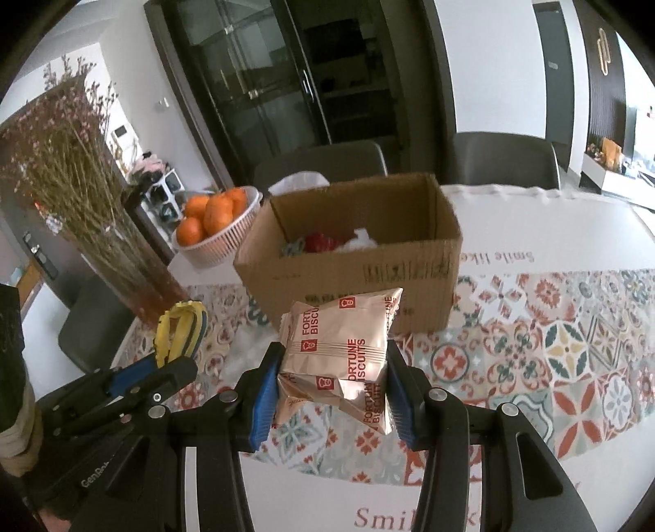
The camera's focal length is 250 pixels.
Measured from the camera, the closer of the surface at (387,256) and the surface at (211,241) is the surface at (387,256).
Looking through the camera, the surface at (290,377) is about 3.8 inches away.
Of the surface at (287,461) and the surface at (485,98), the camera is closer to the surface at (287,461).
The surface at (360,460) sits 8.8 inches from the camera.
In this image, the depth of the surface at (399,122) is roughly 51.3 inches.
